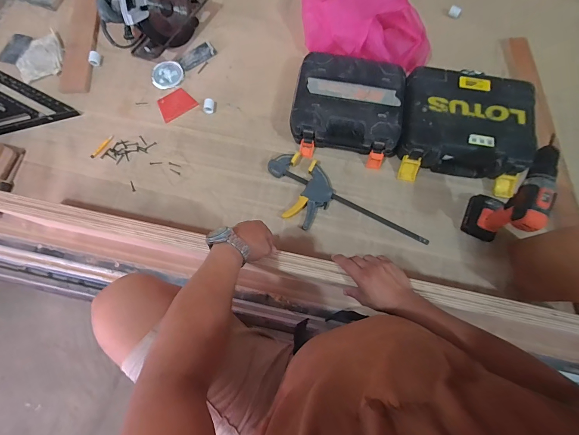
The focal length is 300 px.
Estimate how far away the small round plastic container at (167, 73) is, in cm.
92.0
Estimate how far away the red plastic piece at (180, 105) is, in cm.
90.2
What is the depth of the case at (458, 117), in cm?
82.0
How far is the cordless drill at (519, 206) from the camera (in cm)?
70.8
